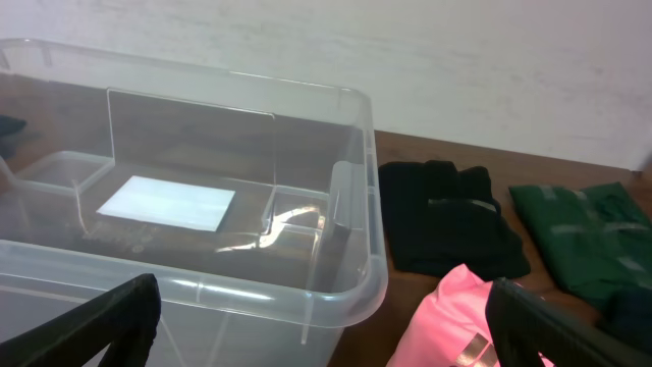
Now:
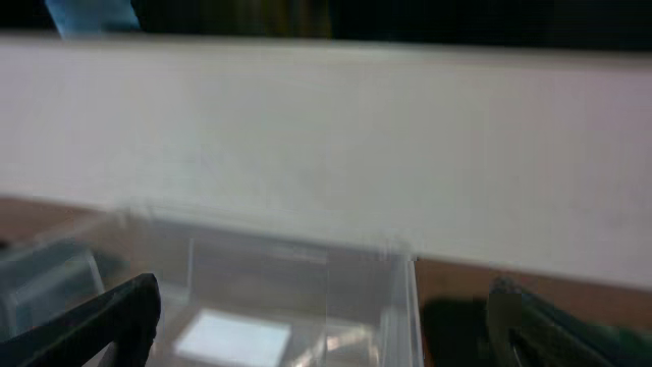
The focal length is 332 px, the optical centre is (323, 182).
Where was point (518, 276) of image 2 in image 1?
[469, 150]
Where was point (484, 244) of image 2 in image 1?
[441, 116]
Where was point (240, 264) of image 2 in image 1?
[172, 121]
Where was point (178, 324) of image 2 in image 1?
[103, 189]
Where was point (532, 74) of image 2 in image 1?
out of view
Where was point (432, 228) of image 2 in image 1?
[390, 99]
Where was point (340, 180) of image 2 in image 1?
[292, 40]
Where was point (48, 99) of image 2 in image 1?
out of view
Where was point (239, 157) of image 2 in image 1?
[167, 6]
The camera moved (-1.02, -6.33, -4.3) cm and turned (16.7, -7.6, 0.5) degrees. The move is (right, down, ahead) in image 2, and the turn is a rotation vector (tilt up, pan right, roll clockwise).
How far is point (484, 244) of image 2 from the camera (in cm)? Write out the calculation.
Same point in image 1: (441, 116)
Lens distortion: small
Without the rotation = (441, 116) rotated by (-16.7, 7.6, -0.5) degrees = (491, 212)
Parallax in y = 212 - 244 = -32 px
Pixels from centre = 212 - 182 = 30 px
Depth = (focal length * move down - pixels from centre * move ahead) / parallax = (332 * (-6.33) - 30 * (-4.3)) / (-32) = (-2101.56 - (-129)) / (-32) = -1972.56 / (-32) = 61.6 cm
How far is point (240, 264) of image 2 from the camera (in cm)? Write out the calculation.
Same point in image 1: (172, 121)
Lens distortion: small
Without the rotation = (172, 121) rotated by (-16.7, 7.6, -0.5) degrees = (224, 220)
Parallax in y = 220 - 264 = -44 px
Pixels from centre = 220 - 182 = 38 px
Depth = (focal length * move down - pixels from centre * move ahead) / parallax = (332 * (-6.33) - 38 * (-4.3)) / (-44) = (-2101.56 - (-163.4)) / (-44) = -1938.16 / (-44) = 44.0 cm
